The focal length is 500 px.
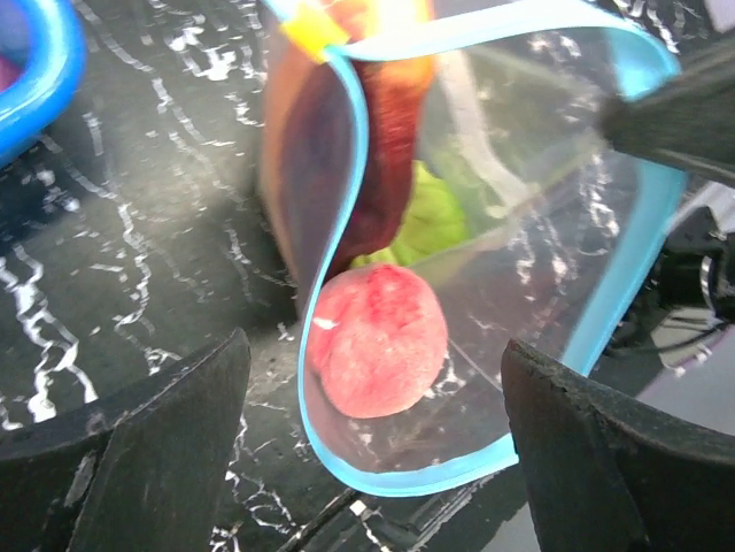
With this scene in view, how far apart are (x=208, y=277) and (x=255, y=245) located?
0.040 m

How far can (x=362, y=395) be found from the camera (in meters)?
0.209

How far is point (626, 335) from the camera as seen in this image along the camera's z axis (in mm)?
497

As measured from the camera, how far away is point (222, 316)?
355mm

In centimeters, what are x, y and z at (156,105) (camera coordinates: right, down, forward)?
(-14.2, -11.5, 33.9)

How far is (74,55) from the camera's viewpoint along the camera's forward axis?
8.38 inches

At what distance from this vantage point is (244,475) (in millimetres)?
360

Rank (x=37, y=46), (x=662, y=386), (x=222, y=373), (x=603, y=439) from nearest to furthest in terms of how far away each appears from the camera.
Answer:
(x=603, y=439)
(x=222, y=373)
(x=37, y=46)
(x=662, y=386)

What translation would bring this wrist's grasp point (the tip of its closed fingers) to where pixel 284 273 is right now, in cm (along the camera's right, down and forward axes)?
(-6.3, -2.2, 22.2)

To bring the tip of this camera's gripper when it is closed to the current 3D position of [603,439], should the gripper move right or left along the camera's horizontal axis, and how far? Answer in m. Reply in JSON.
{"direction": "right", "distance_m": 0.035}

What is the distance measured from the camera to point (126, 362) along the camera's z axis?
0.332 meters

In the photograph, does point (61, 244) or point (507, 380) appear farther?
point (61, 244)

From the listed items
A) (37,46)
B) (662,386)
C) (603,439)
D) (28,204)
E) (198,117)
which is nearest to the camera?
(603,439)

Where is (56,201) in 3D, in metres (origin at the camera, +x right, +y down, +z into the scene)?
(-0.197, -0.047, 0.317)

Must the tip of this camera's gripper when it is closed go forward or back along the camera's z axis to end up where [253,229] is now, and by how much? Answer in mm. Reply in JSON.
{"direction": "forward", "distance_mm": 213}

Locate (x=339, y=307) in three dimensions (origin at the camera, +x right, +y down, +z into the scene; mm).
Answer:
(-12, 13, 212)

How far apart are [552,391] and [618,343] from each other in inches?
17.86

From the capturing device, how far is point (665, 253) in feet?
1.608

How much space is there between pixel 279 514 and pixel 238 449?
6.1 centimetres

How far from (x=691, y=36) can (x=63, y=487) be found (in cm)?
68.8

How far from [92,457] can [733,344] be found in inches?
26.85

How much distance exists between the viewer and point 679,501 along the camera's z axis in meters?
0.056

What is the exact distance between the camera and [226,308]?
356mm

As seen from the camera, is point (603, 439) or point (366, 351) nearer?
point (603, 439)

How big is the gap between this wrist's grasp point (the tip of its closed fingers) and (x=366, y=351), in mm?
62

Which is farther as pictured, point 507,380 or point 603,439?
point 507,380

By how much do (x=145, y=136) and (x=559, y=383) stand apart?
0.324m
